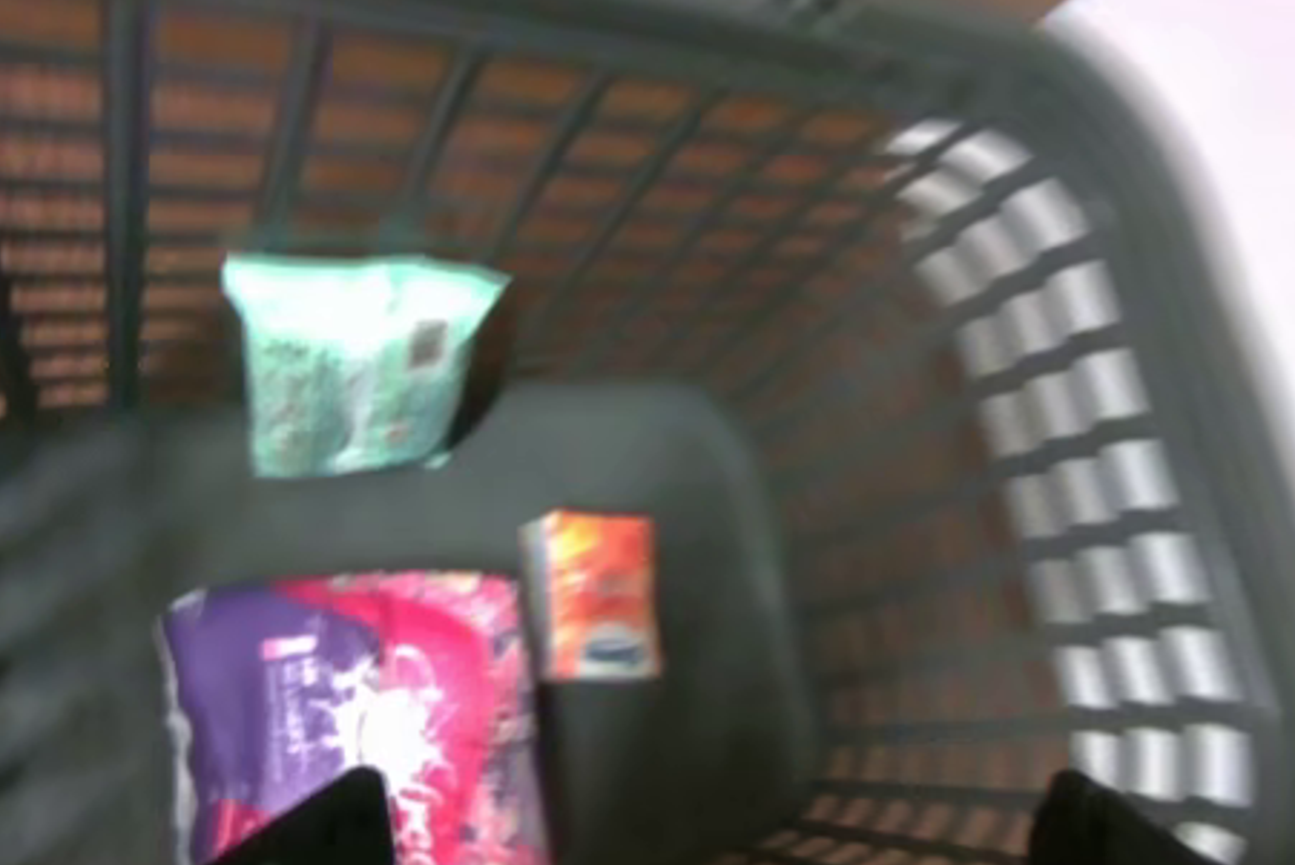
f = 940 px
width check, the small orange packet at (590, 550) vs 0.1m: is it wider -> no
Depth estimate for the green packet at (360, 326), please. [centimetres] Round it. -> about 30cm
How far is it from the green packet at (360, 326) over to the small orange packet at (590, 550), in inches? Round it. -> about 6in
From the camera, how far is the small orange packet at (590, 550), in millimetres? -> about 413mm
